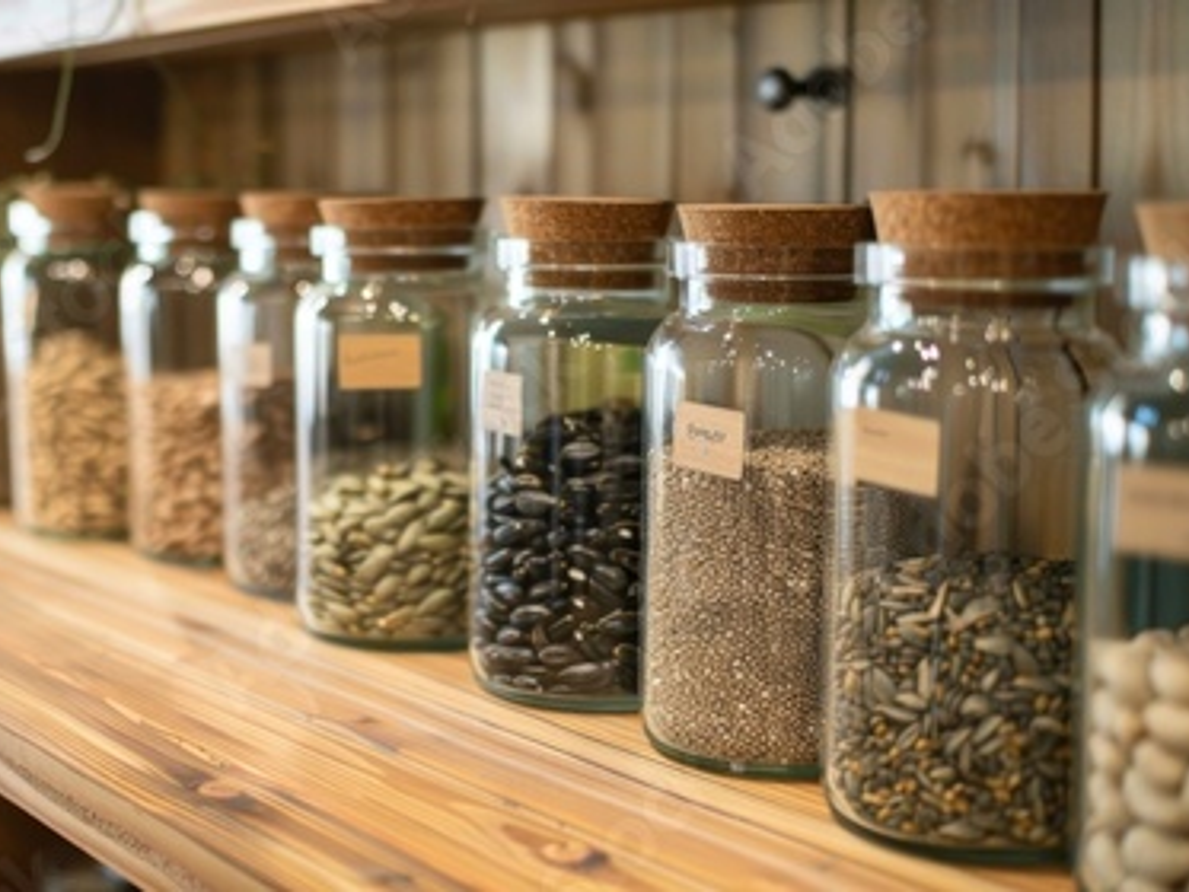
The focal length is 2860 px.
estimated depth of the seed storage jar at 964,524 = 85.8 cm
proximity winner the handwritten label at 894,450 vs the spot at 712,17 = the handwritten label at 894,450
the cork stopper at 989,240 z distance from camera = 84.4 cm
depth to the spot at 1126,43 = 99.2 cm
